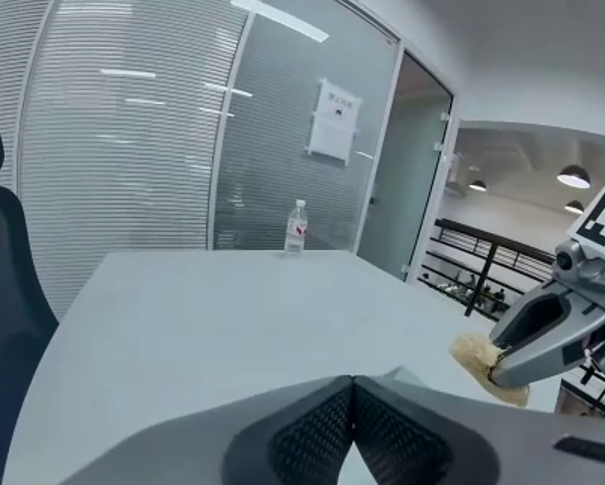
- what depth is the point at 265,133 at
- 121.3 centimeters
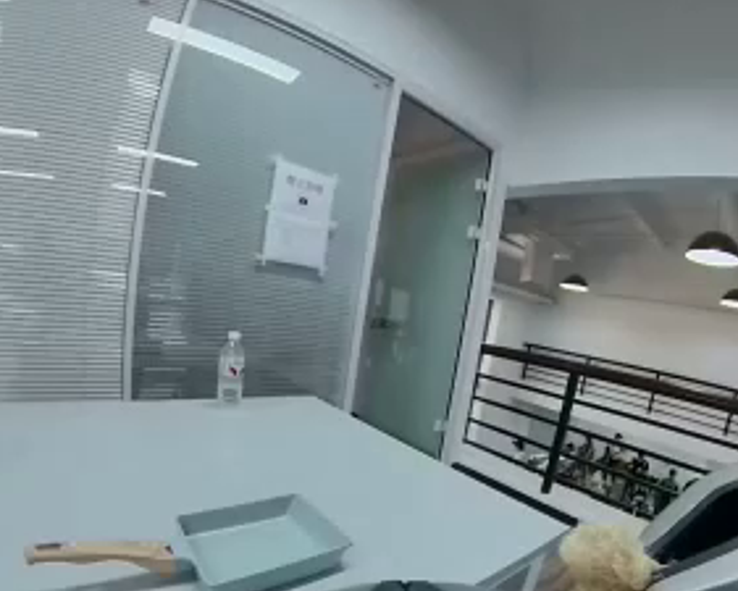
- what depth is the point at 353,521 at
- 52.8 centimeters
